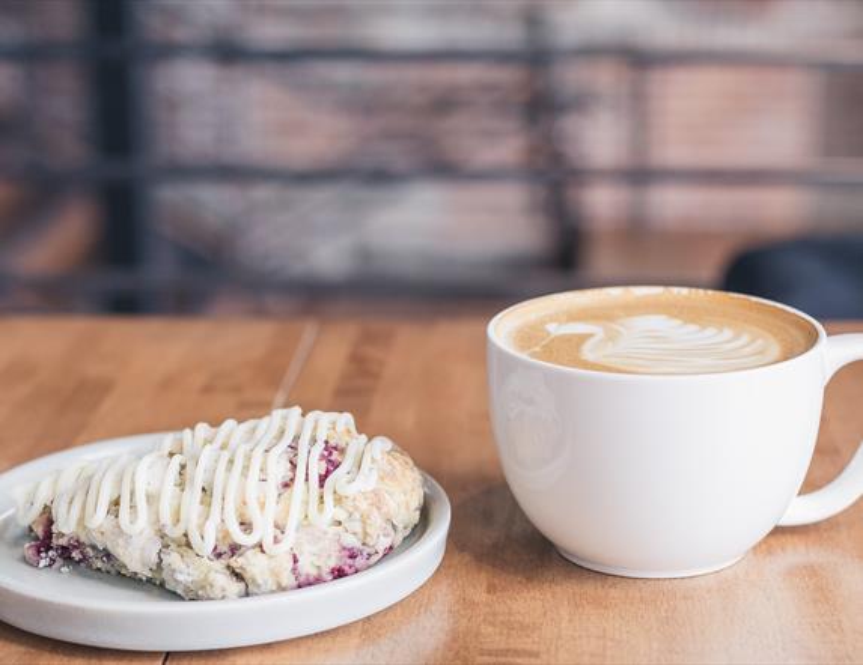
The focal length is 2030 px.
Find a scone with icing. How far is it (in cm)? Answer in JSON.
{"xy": [232, 506], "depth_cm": 57.6}
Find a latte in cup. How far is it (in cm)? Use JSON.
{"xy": [654, 330], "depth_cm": 64.5}
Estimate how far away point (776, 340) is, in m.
0.632
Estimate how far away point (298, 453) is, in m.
0.595
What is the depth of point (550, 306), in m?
0.664
